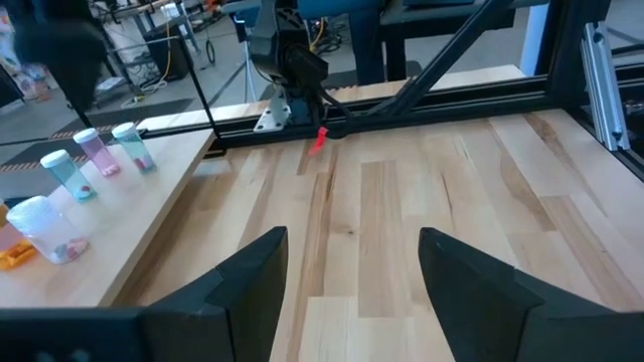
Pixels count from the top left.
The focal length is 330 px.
In image coordinates where y increases downward, which object has the bigger y value: the white cap at pixel (56, 157) or the orange bottle at pixel (16, 247)? the orange bottle
Which direction in the picture, left or right, would the pink bottle at pixel (88, 139) travel if it were pushed directly away from the gripper? left
In a selfie-style mirrored version of this photo, is the pink bottle at pixel (88, 139) on the right side? yes
In which direction, left or right, would the orange bottle at pixel (16, 247) travel across the frame if it were brought toward the middle? right
